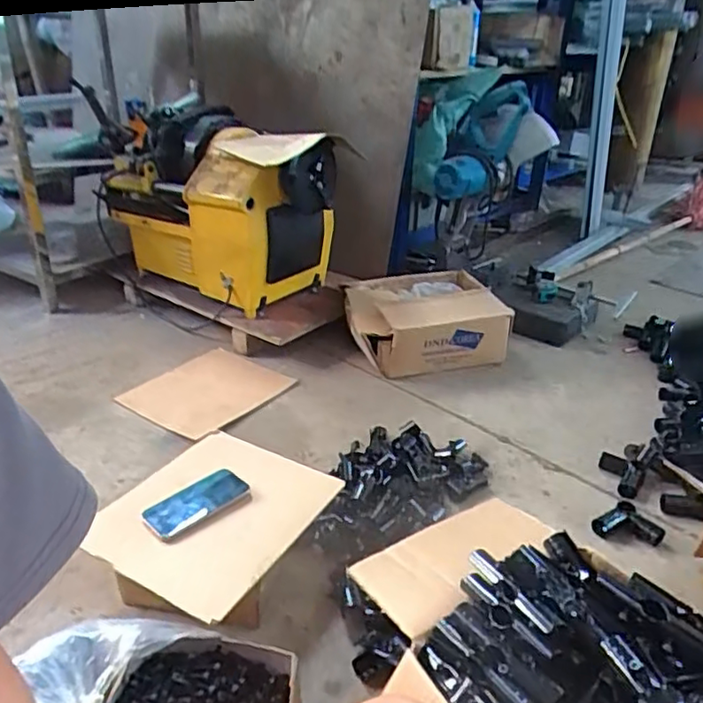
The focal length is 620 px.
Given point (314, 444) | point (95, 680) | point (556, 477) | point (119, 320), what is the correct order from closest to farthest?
point (95, 680)
point (556, 477)
point (314, 444)
point (119, 320)

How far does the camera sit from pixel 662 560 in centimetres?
98.9

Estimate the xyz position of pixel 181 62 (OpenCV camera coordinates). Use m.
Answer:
(-0.561, -0.956, 2.050)

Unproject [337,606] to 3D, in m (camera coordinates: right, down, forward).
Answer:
(-0.019, 0.358, 0.868)

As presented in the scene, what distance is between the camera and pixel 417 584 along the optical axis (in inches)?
29.42

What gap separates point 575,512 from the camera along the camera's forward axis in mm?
1061

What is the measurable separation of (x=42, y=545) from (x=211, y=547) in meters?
0.526

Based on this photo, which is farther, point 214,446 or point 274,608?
point 214,446

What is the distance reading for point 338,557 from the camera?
37.05 inches

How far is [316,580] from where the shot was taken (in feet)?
2.987

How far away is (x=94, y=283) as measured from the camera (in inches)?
71.84

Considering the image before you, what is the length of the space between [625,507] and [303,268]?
96.6 cm

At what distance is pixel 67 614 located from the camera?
0.855 m

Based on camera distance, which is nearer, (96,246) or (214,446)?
(214,446)

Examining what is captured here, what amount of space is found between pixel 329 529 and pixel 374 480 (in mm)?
116

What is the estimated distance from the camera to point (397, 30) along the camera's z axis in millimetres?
1654

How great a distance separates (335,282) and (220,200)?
42.1 cm

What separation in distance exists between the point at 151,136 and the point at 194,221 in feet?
0.980

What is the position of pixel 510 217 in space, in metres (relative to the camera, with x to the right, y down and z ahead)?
(0.634, -0.535, 2.473)

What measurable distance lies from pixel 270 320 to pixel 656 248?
5.241 ft

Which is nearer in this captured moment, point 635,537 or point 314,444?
point 635,537

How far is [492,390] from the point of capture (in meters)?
1.445

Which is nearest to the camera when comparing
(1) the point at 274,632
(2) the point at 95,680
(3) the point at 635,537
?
(2) the point at 95,680
